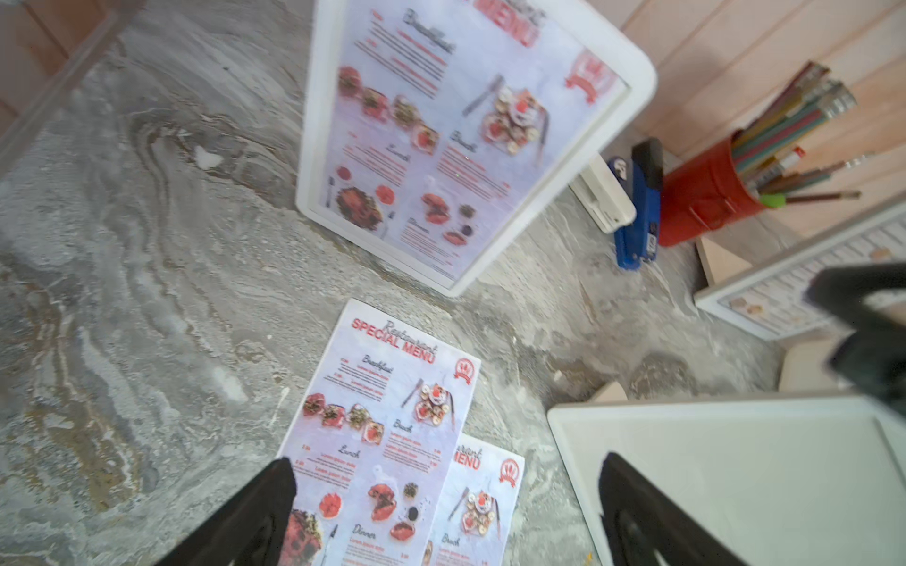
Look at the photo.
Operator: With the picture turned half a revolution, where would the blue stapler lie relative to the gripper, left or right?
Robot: left
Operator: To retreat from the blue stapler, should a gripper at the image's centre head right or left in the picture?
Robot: left
